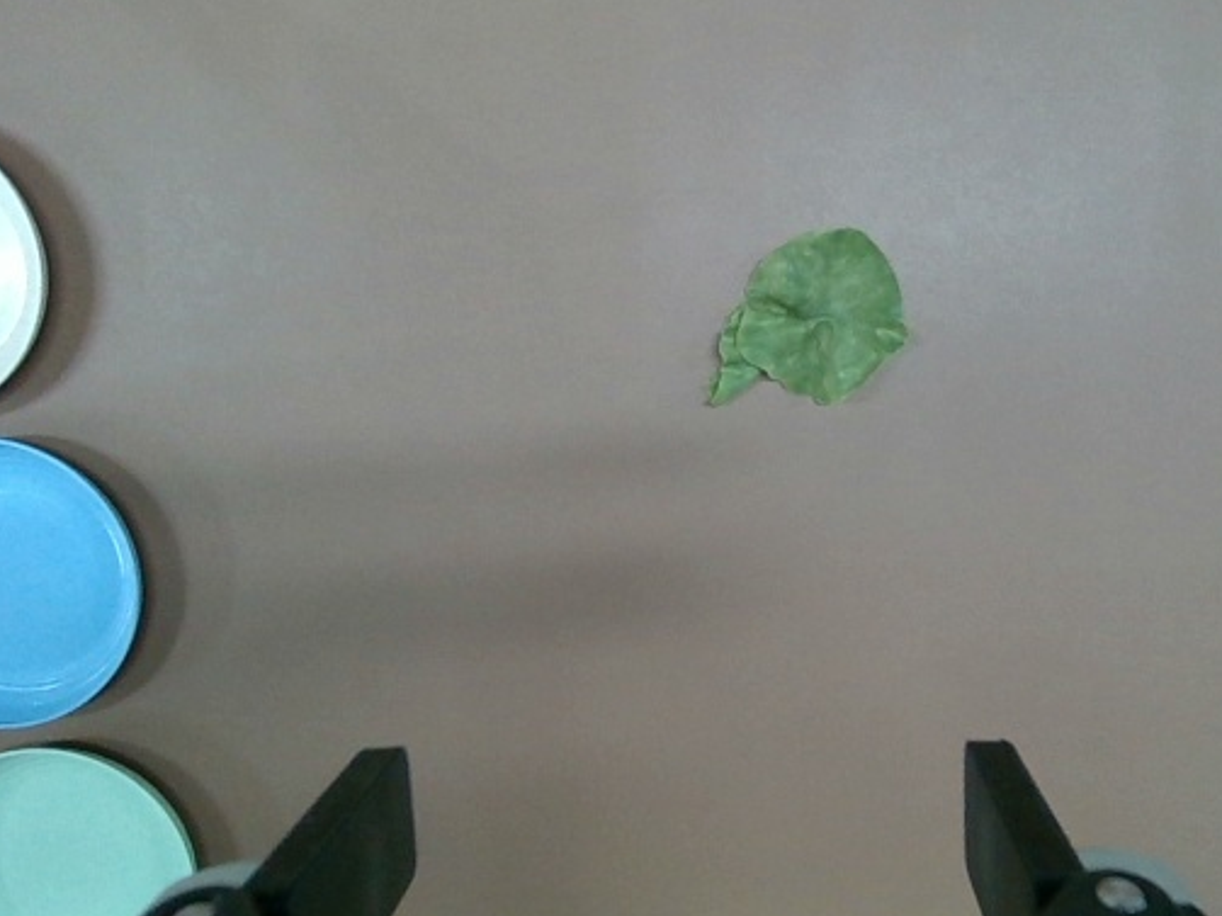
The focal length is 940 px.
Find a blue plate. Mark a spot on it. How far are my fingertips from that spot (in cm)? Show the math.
Where the fingertips would meet: at (691, 757), depth ≈ 16.4 cm
Blue plate: at (54, 557), depth ≈ 62.9 cm
Ahead = object depth - fingertip depth = 62.9 - 16.4 = 46.5 cm
Right of the fingertips ≈ -46.2 cm
Down from the fingertips ≈ 3.7 cm
Total distance = √(ahead² + right² + down²) = √(46.5² + (-46.2)² + 3.7²) = 65.7 cm
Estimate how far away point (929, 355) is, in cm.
61.3
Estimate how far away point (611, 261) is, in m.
0.609
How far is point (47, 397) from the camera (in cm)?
62.6
